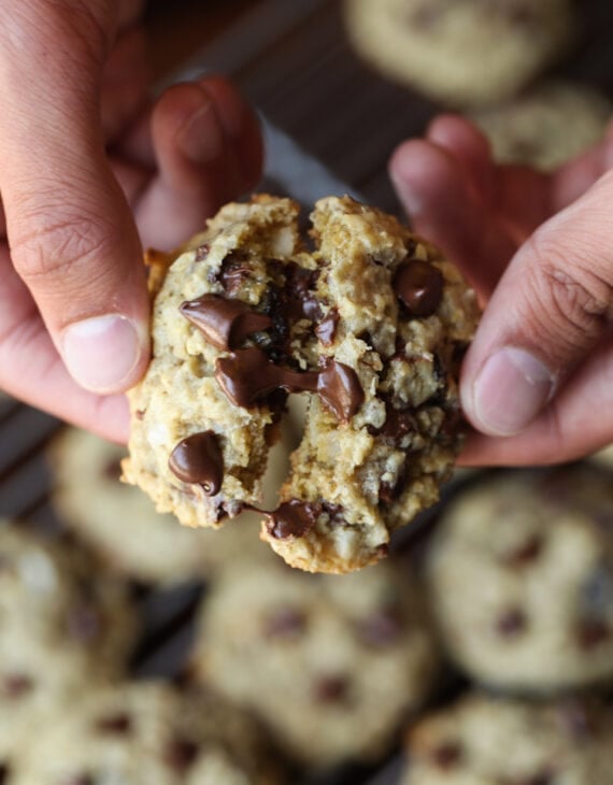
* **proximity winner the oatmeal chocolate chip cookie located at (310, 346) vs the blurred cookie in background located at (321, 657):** The oatmeal chocolate chip cookie.
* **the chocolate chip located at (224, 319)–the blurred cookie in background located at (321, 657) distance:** 6 inches.
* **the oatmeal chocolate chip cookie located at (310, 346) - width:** 2 inches.
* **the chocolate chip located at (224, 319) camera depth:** 9 inches.
